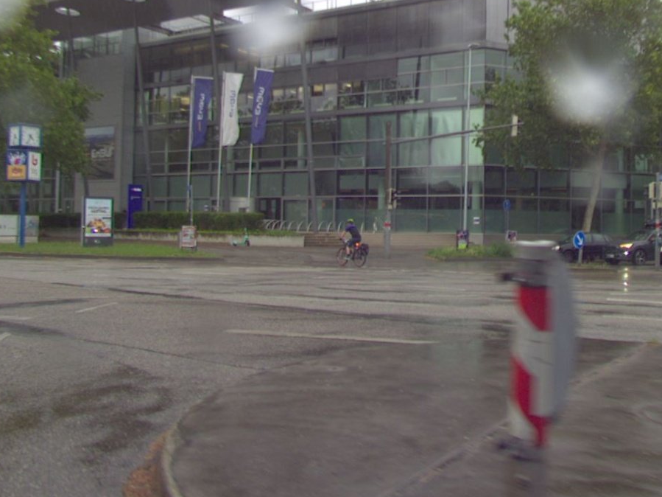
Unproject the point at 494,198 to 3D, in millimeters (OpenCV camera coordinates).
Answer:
(10794, -3184, 47555)

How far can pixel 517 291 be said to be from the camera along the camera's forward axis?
641 inches

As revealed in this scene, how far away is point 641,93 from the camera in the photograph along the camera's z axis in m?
31.9

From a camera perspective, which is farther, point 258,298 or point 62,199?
point 62,199

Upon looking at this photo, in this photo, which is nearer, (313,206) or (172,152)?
(313,206)

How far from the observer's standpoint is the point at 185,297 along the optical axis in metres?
13.7

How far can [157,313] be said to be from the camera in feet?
37.3

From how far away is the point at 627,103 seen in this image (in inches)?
1286

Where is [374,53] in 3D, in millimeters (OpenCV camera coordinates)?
(3162, -13573, 51887)

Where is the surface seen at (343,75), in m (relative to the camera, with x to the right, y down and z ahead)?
(0.98, -12.34, 53.53)

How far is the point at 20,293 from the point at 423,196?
38.2m

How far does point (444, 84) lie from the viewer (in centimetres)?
4872

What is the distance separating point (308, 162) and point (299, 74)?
663 centimetres

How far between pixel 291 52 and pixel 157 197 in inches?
729

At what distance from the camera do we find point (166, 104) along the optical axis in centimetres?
6818

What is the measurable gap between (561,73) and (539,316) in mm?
26868

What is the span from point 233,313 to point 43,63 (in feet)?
140

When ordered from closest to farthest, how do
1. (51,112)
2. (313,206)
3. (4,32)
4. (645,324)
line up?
1. (645,324)
2. (4,32)
3. (51,112)
4. (313,206)

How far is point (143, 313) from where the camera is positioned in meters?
11.3

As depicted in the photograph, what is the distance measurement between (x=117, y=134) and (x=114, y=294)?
5544cm

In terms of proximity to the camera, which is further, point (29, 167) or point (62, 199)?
point (62, 199)

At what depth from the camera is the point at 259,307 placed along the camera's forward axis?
12.3m

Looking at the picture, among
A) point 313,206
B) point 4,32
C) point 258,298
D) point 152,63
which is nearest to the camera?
point 258,298
